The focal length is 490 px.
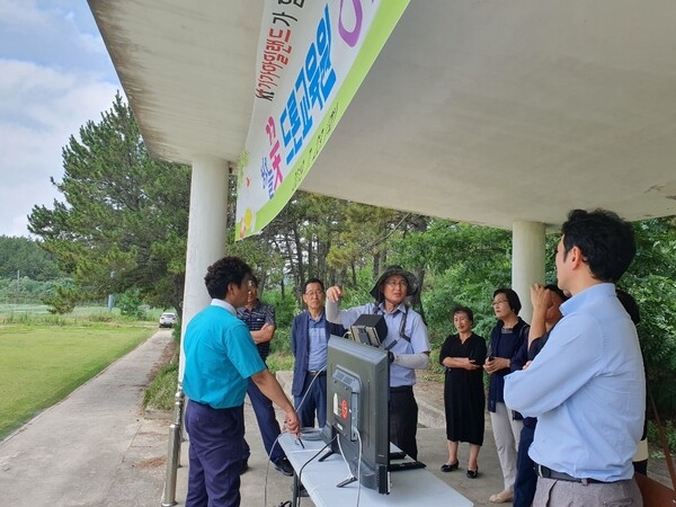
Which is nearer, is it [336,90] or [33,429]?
[336,90]

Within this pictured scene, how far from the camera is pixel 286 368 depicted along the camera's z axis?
38.2 feet

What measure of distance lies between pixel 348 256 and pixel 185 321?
7.42 m

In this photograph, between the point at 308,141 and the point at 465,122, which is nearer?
the point at 308,141

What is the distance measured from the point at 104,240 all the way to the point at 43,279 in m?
40.6

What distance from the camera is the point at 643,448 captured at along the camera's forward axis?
230 cm

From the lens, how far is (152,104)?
373 centimetres

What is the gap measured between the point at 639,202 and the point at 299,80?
137 inches

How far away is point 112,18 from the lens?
258cm

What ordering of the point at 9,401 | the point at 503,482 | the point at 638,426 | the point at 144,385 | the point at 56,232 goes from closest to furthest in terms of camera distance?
the point at 638,426 < the point at 503,482 < the point at 9,401 < the point at 144,385 < the point at 56,232

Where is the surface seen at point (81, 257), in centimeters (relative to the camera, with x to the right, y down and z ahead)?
(-564, 9, 1083)

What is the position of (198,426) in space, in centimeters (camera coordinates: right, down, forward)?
(-66, 82, 234)

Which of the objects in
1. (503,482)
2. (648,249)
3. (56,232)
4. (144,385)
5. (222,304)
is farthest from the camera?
(56,232)

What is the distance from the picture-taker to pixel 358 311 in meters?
3.31

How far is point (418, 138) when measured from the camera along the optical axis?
3287 millimetres

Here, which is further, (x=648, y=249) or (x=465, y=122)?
(x=648, y=249)

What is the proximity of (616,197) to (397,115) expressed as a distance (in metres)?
2.23

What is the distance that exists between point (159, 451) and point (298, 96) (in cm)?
474

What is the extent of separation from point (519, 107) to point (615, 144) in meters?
0.76

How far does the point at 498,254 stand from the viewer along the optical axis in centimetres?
758

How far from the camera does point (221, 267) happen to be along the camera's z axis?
2510mm

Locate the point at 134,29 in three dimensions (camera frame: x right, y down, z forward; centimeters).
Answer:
(-110, -121, 267)

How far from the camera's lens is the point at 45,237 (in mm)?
14039
